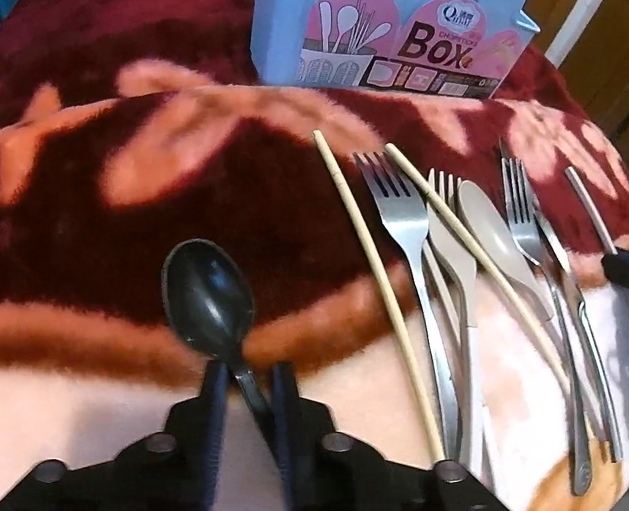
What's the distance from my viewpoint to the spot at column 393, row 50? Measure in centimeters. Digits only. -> 18.4
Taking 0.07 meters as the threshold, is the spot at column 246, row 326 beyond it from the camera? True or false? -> True
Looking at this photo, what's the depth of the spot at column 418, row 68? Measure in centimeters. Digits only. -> 20.0
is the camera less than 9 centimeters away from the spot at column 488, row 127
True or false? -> False
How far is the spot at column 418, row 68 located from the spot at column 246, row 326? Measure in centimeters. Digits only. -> 18.3
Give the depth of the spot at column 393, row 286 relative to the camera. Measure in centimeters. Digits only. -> 14.8
